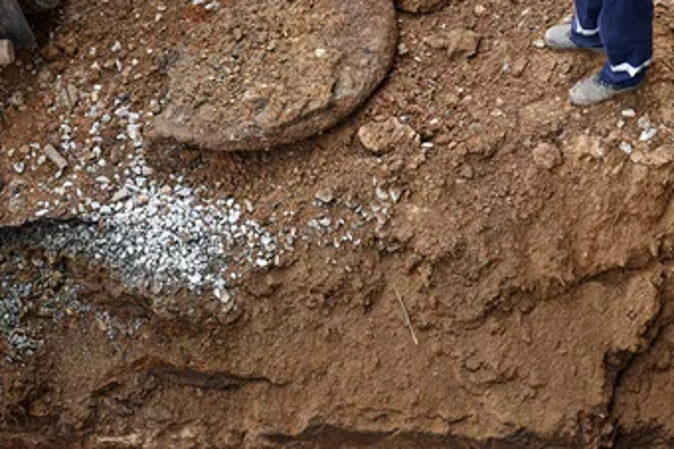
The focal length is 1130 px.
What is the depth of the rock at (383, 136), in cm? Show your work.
Edge pixels: (359, 143), (411, 127)
Real size ≈ 24.4 cm
Size in the image = √((411 − 359)² + (143 − 127)²) = 54 px
Distance = focal length × real size / size in the image = 1130 × 24.4 / 54 = 510.6 cm
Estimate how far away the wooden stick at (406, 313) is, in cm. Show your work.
Edge pixels: (395, 287), (417, 345)
Real size ≈ 28.7 cm
Size in the image = √((417 − 395)² + (345 − 287)²) = 62 px
Distance = focal length × real size / size in the image = 1130 × 28.7 / 62 = 523.1 cm
